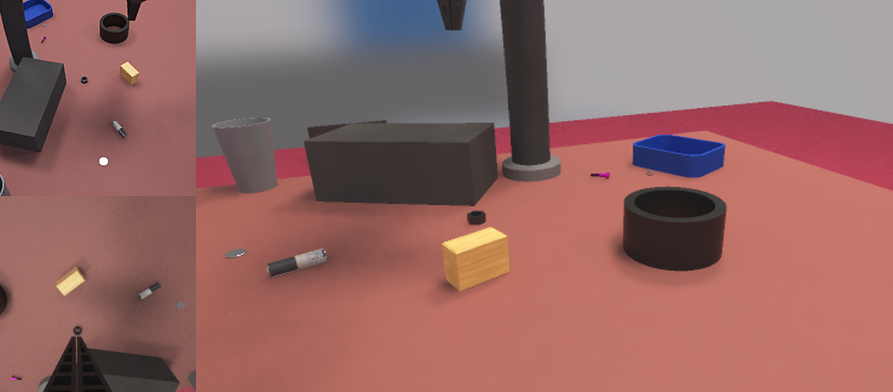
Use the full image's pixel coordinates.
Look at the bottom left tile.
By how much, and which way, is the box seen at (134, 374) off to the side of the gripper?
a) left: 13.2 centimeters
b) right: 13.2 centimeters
b

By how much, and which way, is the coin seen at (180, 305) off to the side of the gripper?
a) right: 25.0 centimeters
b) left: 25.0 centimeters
a

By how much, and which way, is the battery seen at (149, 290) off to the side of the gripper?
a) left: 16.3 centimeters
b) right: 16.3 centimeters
b

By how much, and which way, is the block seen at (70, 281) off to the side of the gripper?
Left: 1.0 centimeters.

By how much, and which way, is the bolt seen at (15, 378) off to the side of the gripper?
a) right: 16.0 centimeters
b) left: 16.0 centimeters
b

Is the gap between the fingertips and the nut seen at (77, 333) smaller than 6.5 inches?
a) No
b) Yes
a

